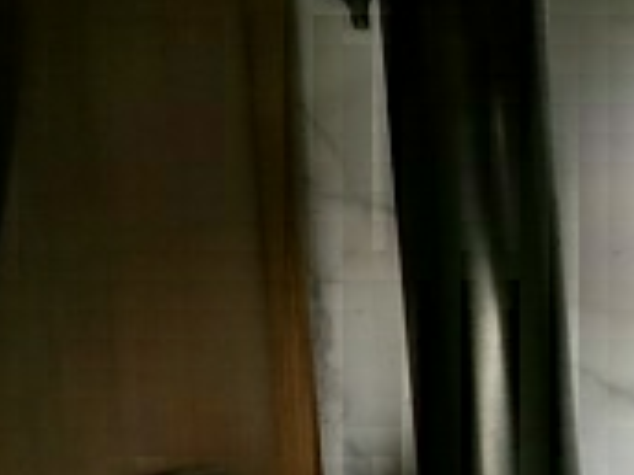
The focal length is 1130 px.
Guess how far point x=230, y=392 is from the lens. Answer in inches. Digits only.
7.5
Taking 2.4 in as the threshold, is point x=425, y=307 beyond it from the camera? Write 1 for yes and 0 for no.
1
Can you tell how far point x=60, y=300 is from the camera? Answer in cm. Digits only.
14.0
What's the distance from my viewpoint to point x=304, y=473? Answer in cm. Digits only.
22.2
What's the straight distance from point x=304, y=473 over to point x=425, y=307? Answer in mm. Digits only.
88
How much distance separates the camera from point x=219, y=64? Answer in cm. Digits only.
19.6
